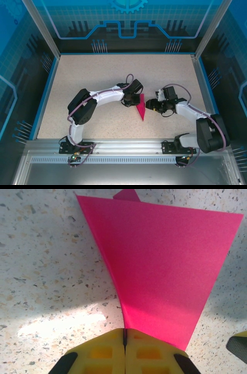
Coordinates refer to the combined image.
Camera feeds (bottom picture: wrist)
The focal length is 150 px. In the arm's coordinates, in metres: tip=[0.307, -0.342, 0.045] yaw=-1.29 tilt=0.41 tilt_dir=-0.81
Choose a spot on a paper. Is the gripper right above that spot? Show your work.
Paper: at (162, 266)
Spot straight below the gripper: (111, 312)
Gap right in the image ≈ 0.028 m
Gap up in the image ≈ 0.041 m
Image right, in the arm's axes = (cos(yaw), sin(yaw)) = (cos(-1.29), sin(-1.29)) = (0.277, -0.961)
Image up, in the arm's axes = (-sin(yaw), cos(yaw)) = (0.961, 0.277)
Move = gap right × image right + gap up × image up = 0.028 × (0.277, -0.961) + 0.041 × (0.961, 0.277) = (0.047, -0.016) m
Goal = tip + move = (0.307, -0.342) + (0.047, -0.016) = (0.354, -0.358) m
Length of the move = √(0.047² + (-0.016)²) = 0.050 m
Lined up (within 0.02 m)? 0.050 ≥ 0.02, so no
